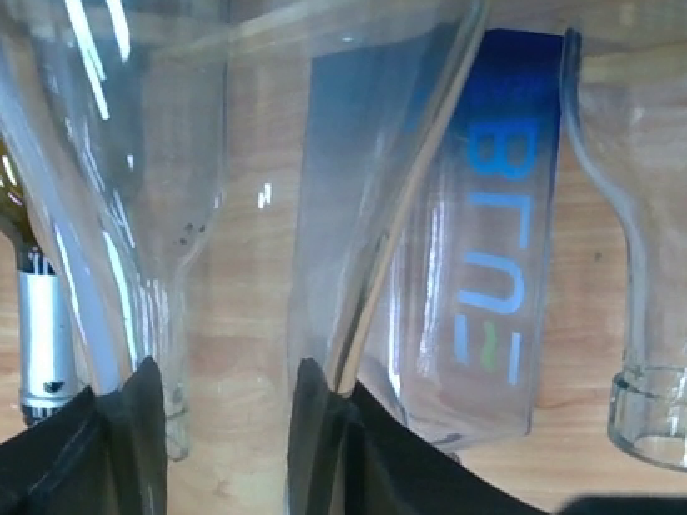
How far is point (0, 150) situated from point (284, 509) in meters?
0.20

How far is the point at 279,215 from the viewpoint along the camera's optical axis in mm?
104

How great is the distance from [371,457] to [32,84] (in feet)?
0.22

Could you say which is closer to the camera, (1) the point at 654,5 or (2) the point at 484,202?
(1) the point at 654,5

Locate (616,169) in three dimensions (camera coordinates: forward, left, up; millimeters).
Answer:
(166, -59, 19)

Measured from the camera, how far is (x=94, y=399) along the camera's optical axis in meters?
0.11

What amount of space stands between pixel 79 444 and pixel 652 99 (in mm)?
133

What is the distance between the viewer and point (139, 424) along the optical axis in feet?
0.36

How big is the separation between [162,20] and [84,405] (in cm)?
5.9

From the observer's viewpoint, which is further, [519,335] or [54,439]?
[519,335]

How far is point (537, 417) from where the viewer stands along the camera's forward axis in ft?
1.05

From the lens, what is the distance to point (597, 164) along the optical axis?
169mm

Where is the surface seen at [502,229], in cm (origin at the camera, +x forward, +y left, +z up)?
(26.0, -5.5, 1.0)

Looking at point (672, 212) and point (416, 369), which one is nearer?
point (672, 212)

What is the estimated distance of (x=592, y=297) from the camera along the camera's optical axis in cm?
30.7

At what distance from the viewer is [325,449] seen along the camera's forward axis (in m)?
0.11

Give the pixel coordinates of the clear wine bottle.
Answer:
(227,189)

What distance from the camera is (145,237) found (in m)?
0.10
